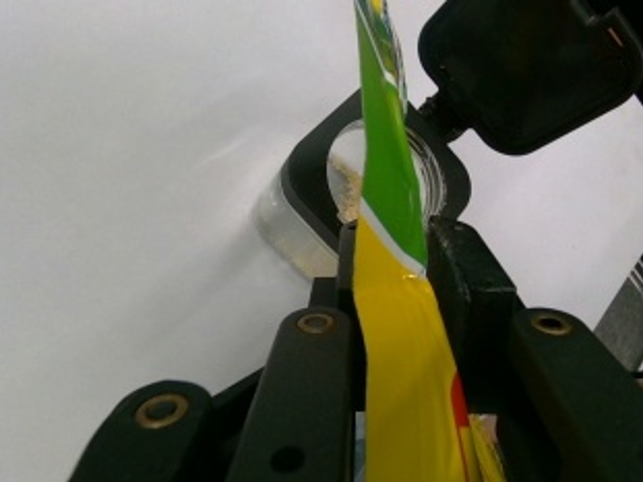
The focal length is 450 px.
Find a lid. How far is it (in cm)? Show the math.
Location: (534, 63)
Opposite edges: (431, 77), (639, 77)
Apparent span = 639 - 431 = 208 px
Physical span ≈ 8.3 cm
Distance = focal length * physical span / apparent span = 450 * 8.3 / 208 = 18.0 cm
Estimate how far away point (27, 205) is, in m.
0.211
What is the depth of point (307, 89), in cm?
27.9
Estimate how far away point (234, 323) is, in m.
0.241
